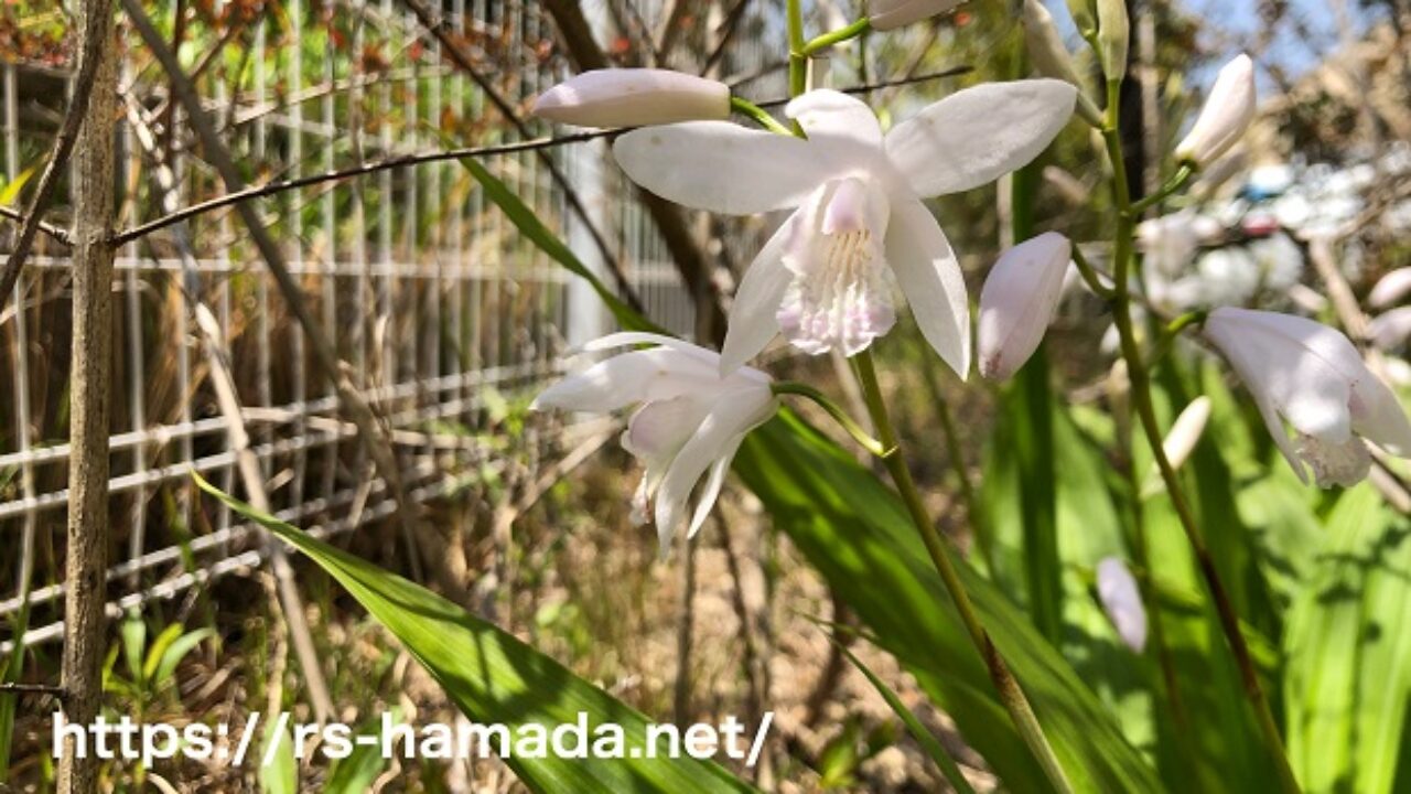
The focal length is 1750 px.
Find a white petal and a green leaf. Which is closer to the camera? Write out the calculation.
White petal: pixel (720, 167), depth ≈ 20.1 cm
Green leaf: pixel (505, 678), depth ≈ 22.4 cm
Depths: 20.1 < 22.4
Closer to the camera: white petal
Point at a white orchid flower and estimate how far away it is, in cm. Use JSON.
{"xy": [851, 206], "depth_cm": 20.3}
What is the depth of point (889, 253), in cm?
21.3
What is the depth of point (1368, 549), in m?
0.314
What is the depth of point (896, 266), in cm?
21.2
